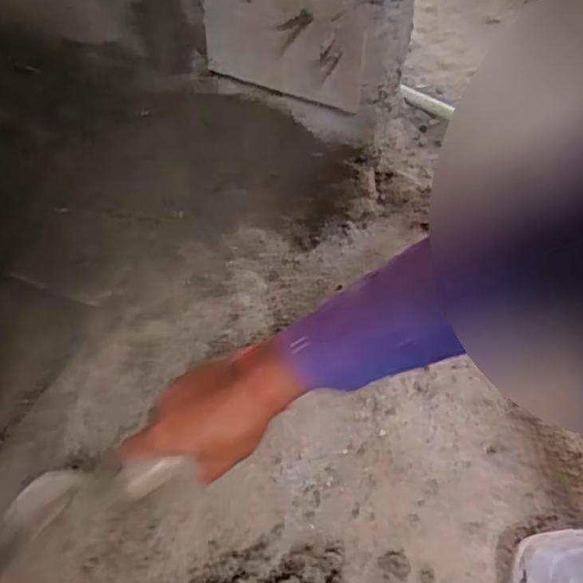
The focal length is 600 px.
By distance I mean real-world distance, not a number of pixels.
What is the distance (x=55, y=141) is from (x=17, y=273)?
22.2cm

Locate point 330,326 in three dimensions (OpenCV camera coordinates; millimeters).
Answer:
(29, 25, 450)

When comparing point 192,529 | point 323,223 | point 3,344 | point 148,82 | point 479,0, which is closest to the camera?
point 192,529

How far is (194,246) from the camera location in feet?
2.440

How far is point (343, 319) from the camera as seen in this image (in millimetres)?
447

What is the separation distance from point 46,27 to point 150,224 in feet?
1.417

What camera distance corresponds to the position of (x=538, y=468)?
0.589m

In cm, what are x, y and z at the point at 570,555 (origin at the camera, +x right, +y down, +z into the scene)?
(21.9, 20.6, 50.2)

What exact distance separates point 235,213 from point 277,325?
168 millimetres

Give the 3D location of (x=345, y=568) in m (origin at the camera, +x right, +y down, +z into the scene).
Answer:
(0.045, 0.231, 0.536)

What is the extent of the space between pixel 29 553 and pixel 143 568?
0.100 m

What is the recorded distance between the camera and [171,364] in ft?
2.152

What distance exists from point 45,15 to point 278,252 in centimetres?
57.0

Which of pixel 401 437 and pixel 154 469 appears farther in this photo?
pixel 401 437

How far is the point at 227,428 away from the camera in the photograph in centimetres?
46.8

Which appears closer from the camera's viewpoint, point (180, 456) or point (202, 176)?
point (180, 456)

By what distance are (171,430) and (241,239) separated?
0.316 m

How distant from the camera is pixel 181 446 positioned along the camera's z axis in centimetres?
48.0

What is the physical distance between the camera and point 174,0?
0.820 meters

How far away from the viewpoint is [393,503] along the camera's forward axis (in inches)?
22.50

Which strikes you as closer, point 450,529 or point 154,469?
point 154,469

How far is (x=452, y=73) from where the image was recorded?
3.260 ft

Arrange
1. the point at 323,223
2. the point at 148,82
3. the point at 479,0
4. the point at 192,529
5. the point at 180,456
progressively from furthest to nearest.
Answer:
the point at 479,0 > the point at 148,82 > the point at 323,223 > the point at 192,529 > the point at 180,456
